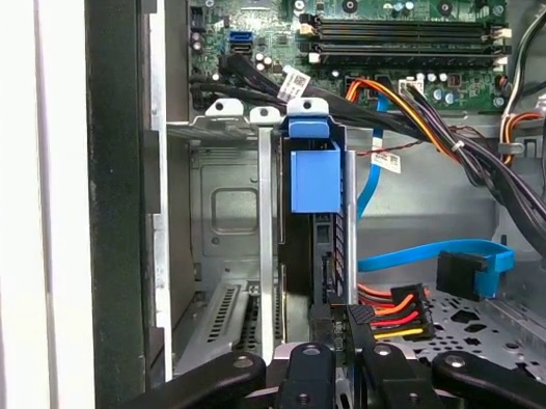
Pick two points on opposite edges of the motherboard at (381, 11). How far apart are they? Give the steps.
Actual size: about 24.3 cm
Edges: (190, 11), (504, 11)
Size in the image = 504 - 190 = 314 px
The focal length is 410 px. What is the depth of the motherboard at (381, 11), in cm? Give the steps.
Depth = focal length * actual size / size in the image = 410 * 24.3 / 314 = 31.7 cm
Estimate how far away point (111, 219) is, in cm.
15.1
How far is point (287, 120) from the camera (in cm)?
17.4
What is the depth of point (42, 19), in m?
0.316
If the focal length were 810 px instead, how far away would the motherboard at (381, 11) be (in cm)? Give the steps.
Depth = focal length * actual size / size in the image = 810 * 24.3 / 314 = 62.7 cm
